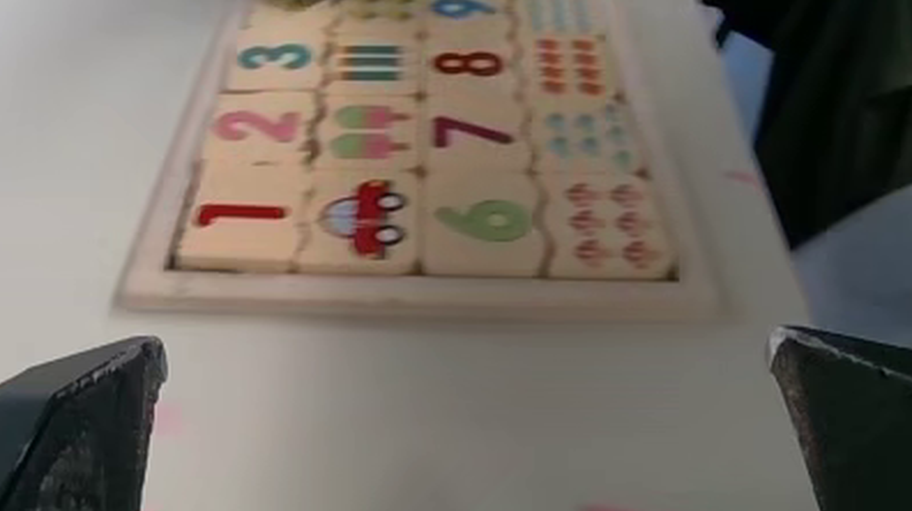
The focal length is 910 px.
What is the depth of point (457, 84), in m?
0.267
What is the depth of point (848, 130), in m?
0.809
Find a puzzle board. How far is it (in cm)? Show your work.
Location: (427, 141)
Opposite edges: (183, 124), (657, 132)
Span in pixels = sqrt((657 - 183)^2 + (132 - 124)^2) = 474 px
Physical span: about 13.3 cm
Depth = focal length * physical span / span in pixels = 910 * 13.3 / 474 = 25.5 cm
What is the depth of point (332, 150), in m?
0.243
